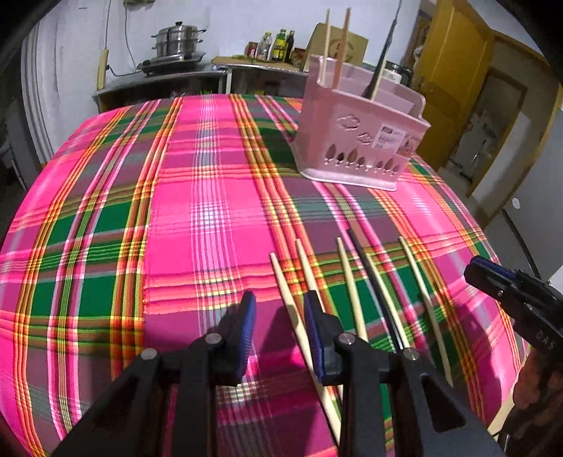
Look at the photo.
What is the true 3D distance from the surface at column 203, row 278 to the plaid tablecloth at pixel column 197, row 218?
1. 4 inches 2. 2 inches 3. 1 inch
2.
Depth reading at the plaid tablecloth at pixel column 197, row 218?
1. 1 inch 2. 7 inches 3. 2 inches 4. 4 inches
2.
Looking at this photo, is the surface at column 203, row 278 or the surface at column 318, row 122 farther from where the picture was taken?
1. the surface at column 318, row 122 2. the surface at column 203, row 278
1.
